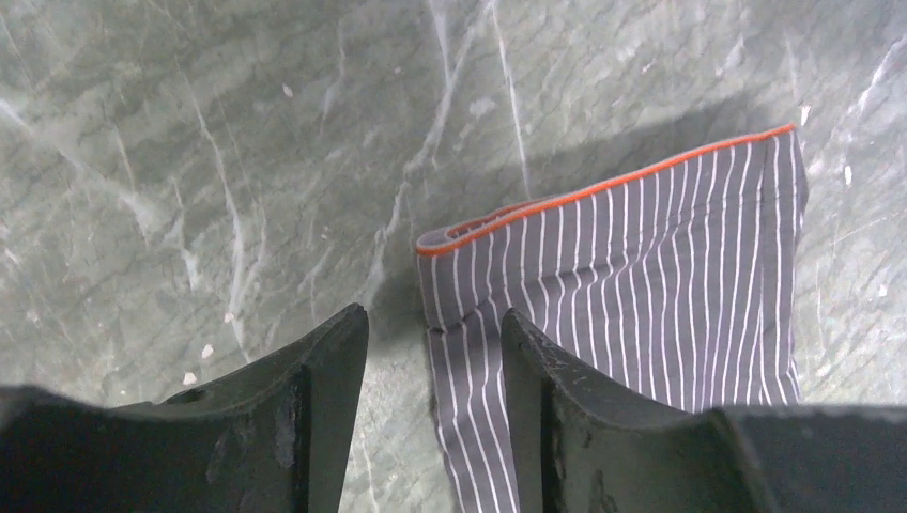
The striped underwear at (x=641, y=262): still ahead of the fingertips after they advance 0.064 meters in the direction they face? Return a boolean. false
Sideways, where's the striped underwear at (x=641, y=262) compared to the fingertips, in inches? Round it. That's 3 inches right.
